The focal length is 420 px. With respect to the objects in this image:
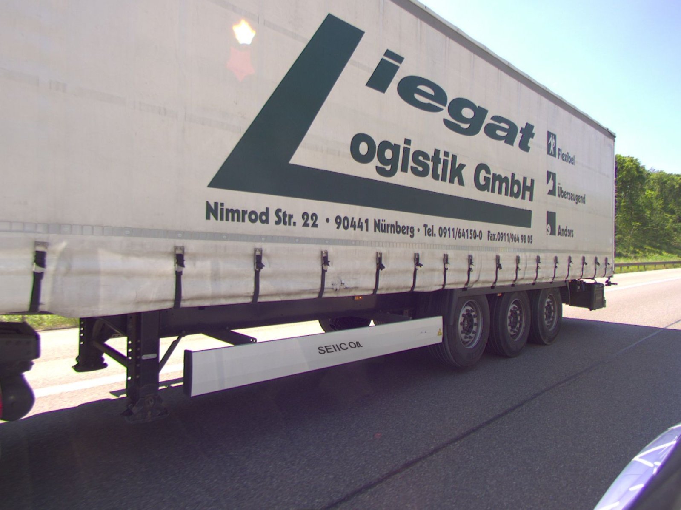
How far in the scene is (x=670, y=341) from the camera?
7.48 metres

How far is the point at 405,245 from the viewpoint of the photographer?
14.0 feet

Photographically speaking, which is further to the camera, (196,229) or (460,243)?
(460,243)

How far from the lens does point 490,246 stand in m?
5.56

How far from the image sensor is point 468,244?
5147 mm

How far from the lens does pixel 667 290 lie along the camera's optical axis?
705 inches

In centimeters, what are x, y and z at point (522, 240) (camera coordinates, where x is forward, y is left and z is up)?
(616, -254, 20)

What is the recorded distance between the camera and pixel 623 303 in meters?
13.1

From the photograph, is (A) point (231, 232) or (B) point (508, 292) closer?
(A) point (231, 232)

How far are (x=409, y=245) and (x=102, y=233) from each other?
2.86 metres

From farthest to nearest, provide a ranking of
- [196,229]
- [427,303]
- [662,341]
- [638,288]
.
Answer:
[638,288] → [662,341] → [427,303] → [196,229]

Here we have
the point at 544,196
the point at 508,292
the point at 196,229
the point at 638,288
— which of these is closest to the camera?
the point at 196,229

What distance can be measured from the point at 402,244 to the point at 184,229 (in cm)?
228

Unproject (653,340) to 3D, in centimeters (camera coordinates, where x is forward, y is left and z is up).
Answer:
(765, -532, -139)

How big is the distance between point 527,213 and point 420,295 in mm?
2307

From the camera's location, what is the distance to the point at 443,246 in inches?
187

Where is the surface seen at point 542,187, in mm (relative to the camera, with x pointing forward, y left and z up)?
(6664, -3043, 996)

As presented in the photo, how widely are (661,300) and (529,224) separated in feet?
35.1

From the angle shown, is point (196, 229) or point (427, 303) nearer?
point (196, 229)

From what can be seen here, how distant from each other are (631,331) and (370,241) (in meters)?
7.19

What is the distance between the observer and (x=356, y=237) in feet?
12.2

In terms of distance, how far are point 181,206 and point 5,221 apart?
42.3 inches

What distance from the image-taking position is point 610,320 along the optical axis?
31.8 ft
